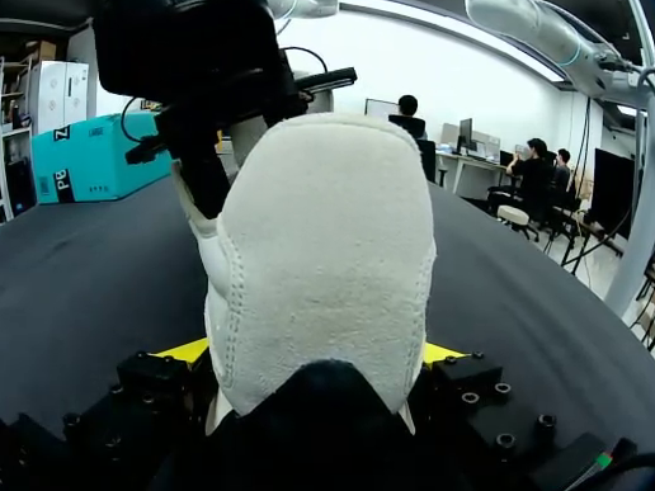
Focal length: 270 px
the surface at x=125, y=407 range from camera - 4.4 centimeters.
the surface at x=404, y=350 range from camera - 6.4 centimeters.
the surface at x=300, y=286 depth (from camera) - 6.3 centimeters.
the surface at x=394, y=202 depth (from camera) - 6.4 centimeters.
straight-line distance the surface at x=404, y=350 to the surface at x=125, y=407 - 7.5 centimeters.
the surface at x=288, y=160 distance to camera - 6.4 centimeters.
farther item, the surface at x=349, y=159 vs the surface at x=411, y=38 - The surface at x=411, y=38.
